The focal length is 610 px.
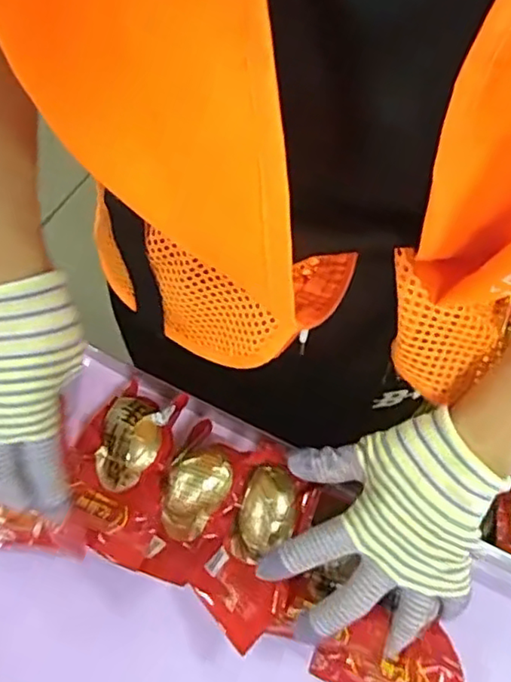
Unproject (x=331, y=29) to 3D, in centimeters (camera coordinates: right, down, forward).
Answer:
(2.5, -10.5, 18.7)

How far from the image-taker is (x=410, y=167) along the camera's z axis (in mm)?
227

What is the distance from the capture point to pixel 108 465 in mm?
464

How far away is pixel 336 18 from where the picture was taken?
184 mm

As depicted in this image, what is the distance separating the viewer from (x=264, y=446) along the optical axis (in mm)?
474

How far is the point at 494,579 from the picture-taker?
0.479m

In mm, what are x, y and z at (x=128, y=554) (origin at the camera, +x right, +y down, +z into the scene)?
(-87, 137, 438)

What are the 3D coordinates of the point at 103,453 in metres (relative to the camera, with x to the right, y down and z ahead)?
(-0.114, 0.076, 0.467)

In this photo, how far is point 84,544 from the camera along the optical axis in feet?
1.424

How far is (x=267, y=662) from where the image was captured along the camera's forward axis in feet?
1.603

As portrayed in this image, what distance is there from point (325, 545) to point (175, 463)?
11.9 centimetres

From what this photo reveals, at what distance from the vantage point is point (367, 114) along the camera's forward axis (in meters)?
0.208

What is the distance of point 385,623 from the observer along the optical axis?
1.368 feet
